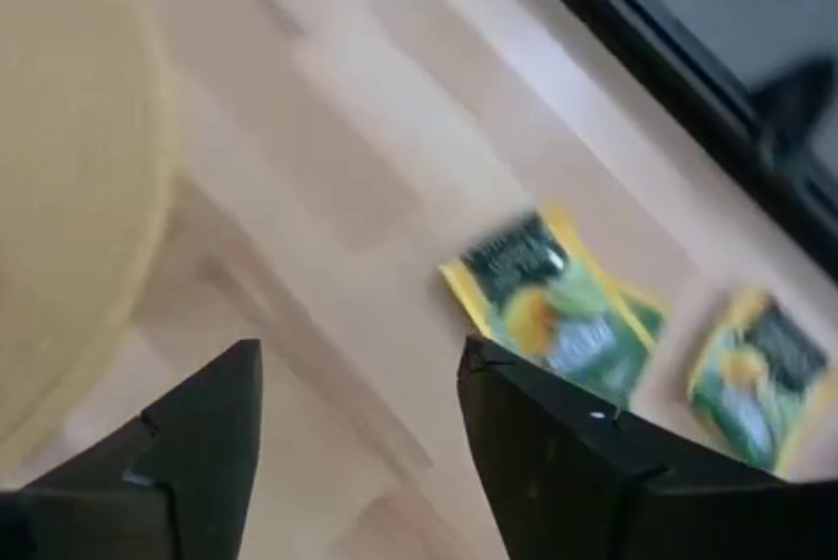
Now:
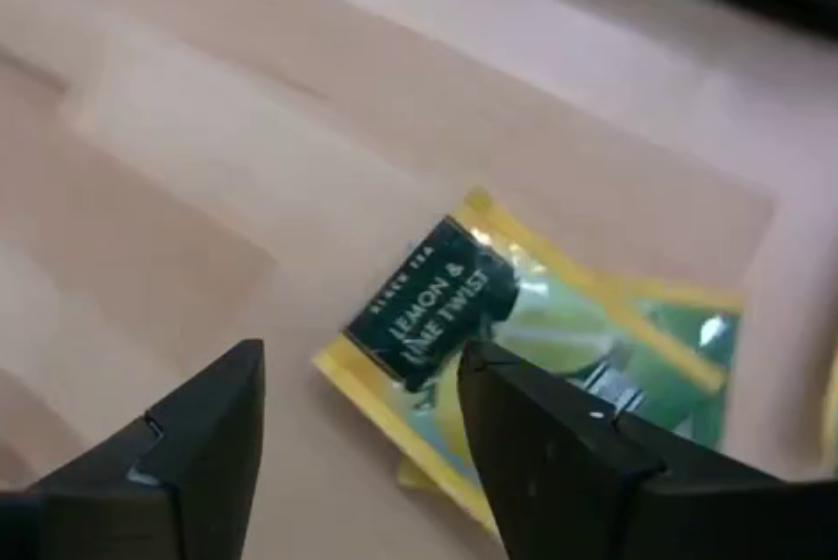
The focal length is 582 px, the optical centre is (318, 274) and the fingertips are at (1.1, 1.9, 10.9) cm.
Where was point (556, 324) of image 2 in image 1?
[581, 289]
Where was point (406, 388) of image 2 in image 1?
[490, 302]
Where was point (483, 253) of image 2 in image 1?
[550, 237]
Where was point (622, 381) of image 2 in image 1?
[607, 330]
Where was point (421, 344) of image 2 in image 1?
[507, 278]
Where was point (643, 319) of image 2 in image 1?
[623, 301]
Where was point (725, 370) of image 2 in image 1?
[654, 341]
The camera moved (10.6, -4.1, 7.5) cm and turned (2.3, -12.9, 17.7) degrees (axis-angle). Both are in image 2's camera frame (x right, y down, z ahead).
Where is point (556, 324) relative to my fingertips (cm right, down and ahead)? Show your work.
In image 1: (581, 289)
Lens distortion: small
Corrected for the turn = (581, 289) rotated by (-2.3, 12.9, -17.7) degrees = (752, 202)
Shift in x = 752 - 556 = 196 px
Pixels from centre = 752 - 318 = 434 px
Depth = (focal length * move right - pixels from centre * move ahead) / shift = (582 * 10.6 - 434 * 7.5) / 196 = (6169.2 - 3255) / 196 = 2914.2 / 196 = 14.9 cm
Right of the camera = (x - centre x) * depth / focal length = (556 - 318) * 14.9 / 582 = 6.1 cm
Down from the camera = (y - centre y) * depth / focal length = (324 - 274) * 14.9 / 582 = 1.3 cm
From the fingertips = (right, down, depth) - fingertips = (6.1, 1.3, 14.9) - (1.1, 1.9, 10.9) = (5.0, -0.6, 4.0) cm
Would the fingertips close on that exact spot? no
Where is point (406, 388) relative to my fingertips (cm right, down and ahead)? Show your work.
In image 1: (490, 302)
Lens distortion: small
Corrected for the turn = (490, 302) rotated by (-2.3, 12.9, -17.7) degrees = (648, 248)
Shift in x = 648 - 406 = 242 px
Pixels from centre = 648 - 318 = 330 px
Depth = (focal length * move right - pixels from centre * move ahead) / shift = (582 * 10.6 - 330 * 7.5) / 242 = (6169.2 - 2475) / 242 = 3694.2 / 242 = 15.3 cm
Right of the camera = (x - centre x) * depth / focal length = (406 - 318) * 15.3 / 582 = 2.3 cm
Down from the camera = (y - centre y) * depth / focal length = (388 - 274) * 15.3 / 582 = 3.0 cm
From the fingertips = (right, down, depth) - fingertips = (2.3, 3.0, 15.3) - (1.1, 1.9, 10.9) = (1.2, 1.1, 4.4) cm
Would the fingertips close on that exact spot? no
